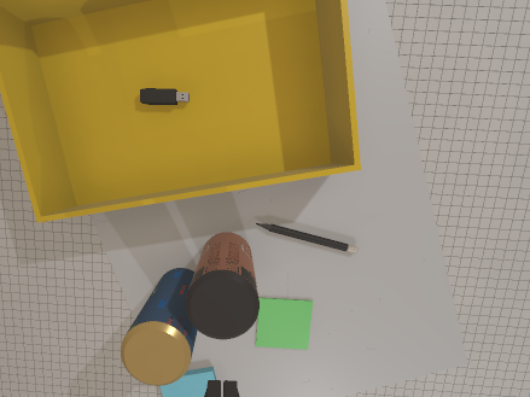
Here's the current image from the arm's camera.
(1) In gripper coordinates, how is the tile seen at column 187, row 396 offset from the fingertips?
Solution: left 4.3 cm, down 17.6 cm, forward 22.7 cm
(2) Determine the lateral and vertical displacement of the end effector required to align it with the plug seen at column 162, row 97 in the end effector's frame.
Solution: left 6.0 cm, up 15.2 cm
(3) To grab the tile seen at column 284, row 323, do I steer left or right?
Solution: right
